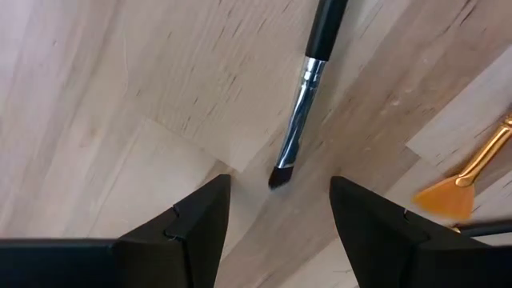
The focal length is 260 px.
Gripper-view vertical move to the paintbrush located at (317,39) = up
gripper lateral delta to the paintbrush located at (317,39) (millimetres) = right by 7
